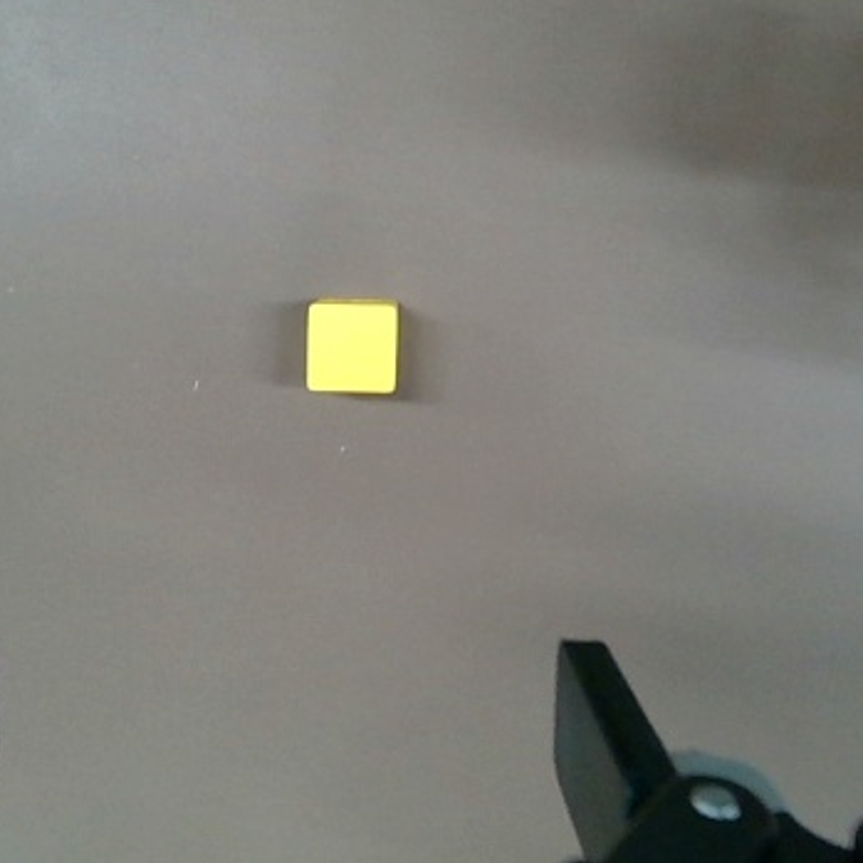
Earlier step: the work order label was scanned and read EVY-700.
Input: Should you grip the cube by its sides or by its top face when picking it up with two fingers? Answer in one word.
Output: Sides
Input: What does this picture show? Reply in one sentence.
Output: A yellow cube sits on a plain greyish-brown surface, with part of a black gripper visible at the lower right.
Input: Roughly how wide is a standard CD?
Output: A standard CD is about 12 centimetres across.
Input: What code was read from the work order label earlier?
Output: The work order label read EVY-700.
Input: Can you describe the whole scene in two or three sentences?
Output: The view looks down on a plain greyish-brown surface with a few tiny pale specks on it. A single yellow cube rests left of centre, casting soft shadows on both sides. Part of a black gripper reaches in from the bottom right corner, and the upper right of the surface is darker.
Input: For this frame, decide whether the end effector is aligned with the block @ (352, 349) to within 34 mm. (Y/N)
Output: Y
